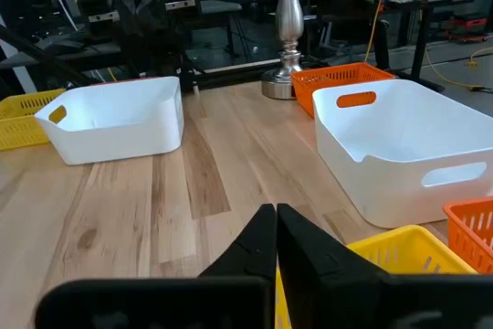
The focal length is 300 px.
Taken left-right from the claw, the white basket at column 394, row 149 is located 0.188 metres right.
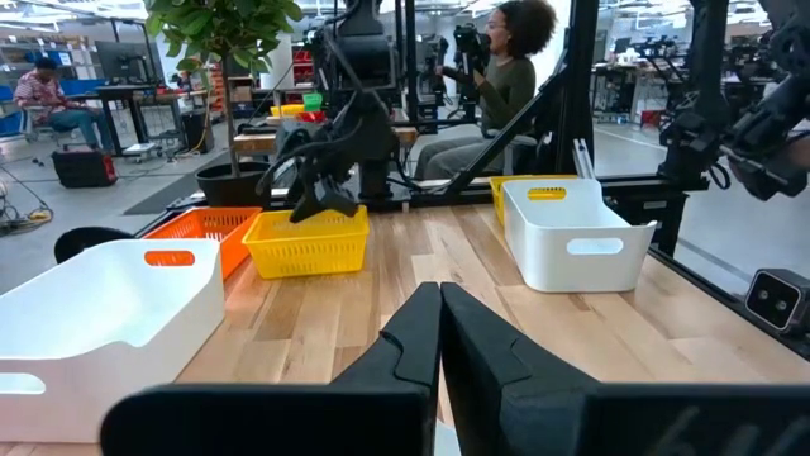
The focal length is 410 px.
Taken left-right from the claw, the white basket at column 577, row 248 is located 0.176 metres right.
